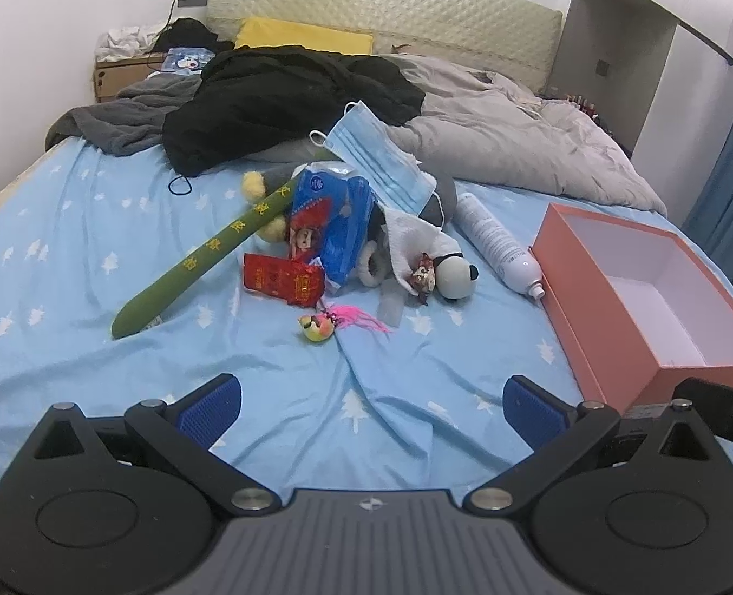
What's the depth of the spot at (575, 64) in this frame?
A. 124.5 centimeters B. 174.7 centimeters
B
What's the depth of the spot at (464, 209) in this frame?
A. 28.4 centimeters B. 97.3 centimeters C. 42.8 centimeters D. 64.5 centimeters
D
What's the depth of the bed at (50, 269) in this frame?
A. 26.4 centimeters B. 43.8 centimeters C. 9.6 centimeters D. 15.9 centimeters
B
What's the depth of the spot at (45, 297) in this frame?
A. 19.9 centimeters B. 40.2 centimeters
B
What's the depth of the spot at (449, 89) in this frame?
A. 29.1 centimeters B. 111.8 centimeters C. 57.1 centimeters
B
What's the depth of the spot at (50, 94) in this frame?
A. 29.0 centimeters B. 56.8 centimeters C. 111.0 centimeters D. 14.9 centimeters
C
